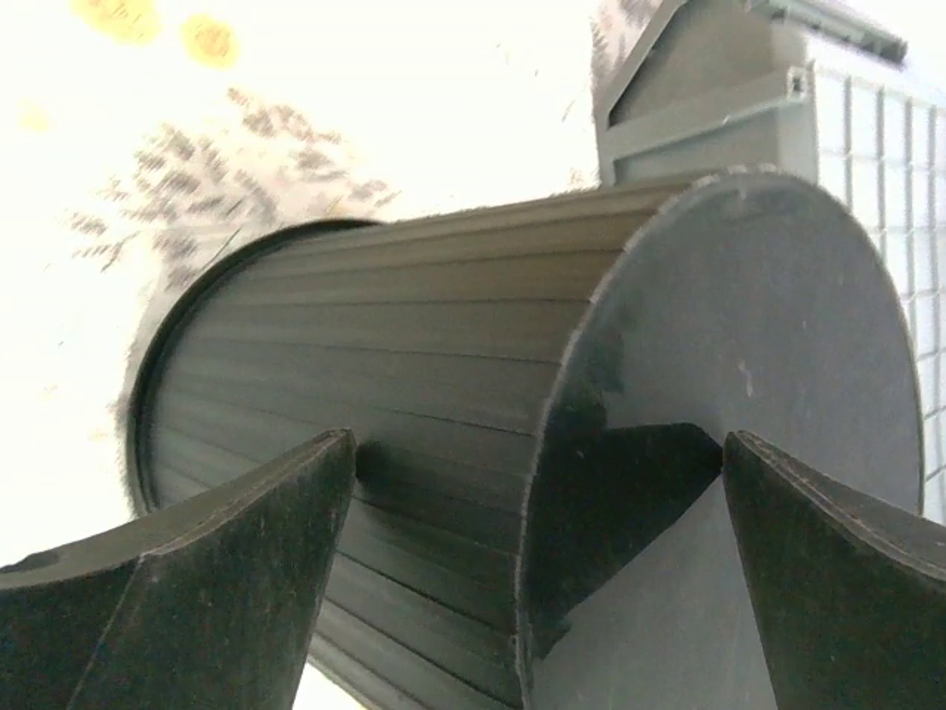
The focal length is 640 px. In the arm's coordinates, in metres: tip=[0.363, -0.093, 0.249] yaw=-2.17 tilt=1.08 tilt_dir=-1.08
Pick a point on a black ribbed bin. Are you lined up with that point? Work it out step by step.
Black ribbed bin: at (543, 343)
Going straight down, the gripper lands at: (539, 441)
Offset right in the image ≈ -0.017 m
Offset up in the image ≈ 0.021 m
Image right, in the arm's axes = (cos(yaw), sin(yaw)) = (cos(-2.17), sin(-2.17)) = (-0.564, -0.826)
Image up, in the arm's axes = (-sin(yaw), cos(yaw)) = (0.826, -0.564)
Move = offset right × image right + offset up × image up = -0.017 × (-0.564, -0.826) + 0.021 × (0.826, -0.564) = (0.027, 0.002) m
New position = tip + move = (0.363, -0.093) + (0.027, 0.002) = (0.390, -0.091) m
Distance to move = √(0.027² + 0.002²) = 0.027 m
Lined up (within 0.02 m)? 0.027 ≥ 0.02, so no
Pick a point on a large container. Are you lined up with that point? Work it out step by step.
Large container: at (764, 82)
Going straight down, the gripper lands at: (539, 441)
Offset right in the image ≈ 0.263 m
Offset up in the image ≈ 0.200 m
Image right, in the arm's axes = (cos(yaw), sin(yaw)) = (cos(-2.17), sin(-2.17)) = (-0.564, -0.826)
Image up, in the arm's axes = (-sin(yaw), cos(yaw)) = (0.826, -0.564)
Move = offset right × image right + offset up × image up = 0.263 × (-0.564, -0.826) + 0.200 × (0.826, -0.564) = (0.017, -0.330) m
New position = tip + move = (0.363, -0.093) + (0.017, -0.330) = (0.380, -0.423) m
Distance to move = √(0.017² + (-0.330)²) = 0.330 m
Lined up (within 0.02 m)? 0.330 ≥ 0.02, so no
